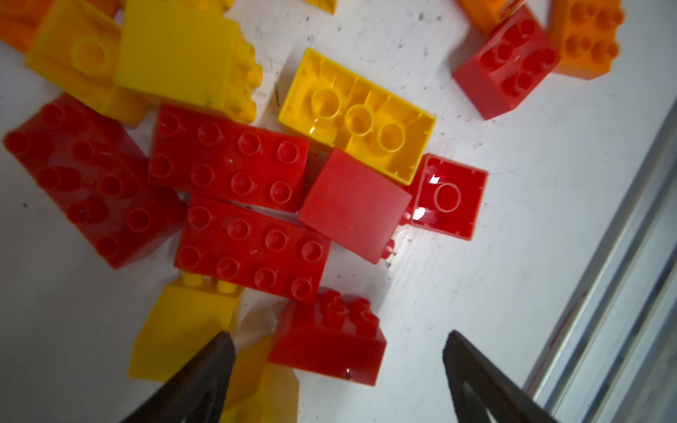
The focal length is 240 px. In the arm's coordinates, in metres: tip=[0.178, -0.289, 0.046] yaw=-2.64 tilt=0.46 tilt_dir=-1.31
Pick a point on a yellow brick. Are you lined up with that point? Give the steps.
Yellow brick: at (187, 53)
Going straight down, the gripper lands at: (336, 336)
Error right in the picture ≈ -0.055 m
Error up in the picture ≈ 0.103 m
Picture right, in the arm's axes = (cos(yaw), sin(yaw)) = (cos(-2.64), sin(-2.64)) = (-0.877, -0.481)
Picture up, in the arm's axes = (-sin(yaw), cos(yaw)) = (0.481, -0.877)
Move = error right × picture right + error up × picture up = -0.055 × (-0.877, -0.481) + 0.103 × (0.481, -0.877) = (0.098, -0.064) m
Goal = tip + move = (0.178, -0.289) + (0.098, -0.064) = (0.276, -0.353) m
Length of the move = √(0.098² + (-0.064)²) = 0.117 m
Lined up (within 0.02 m)? 0.117 ≥ 0.02, so no
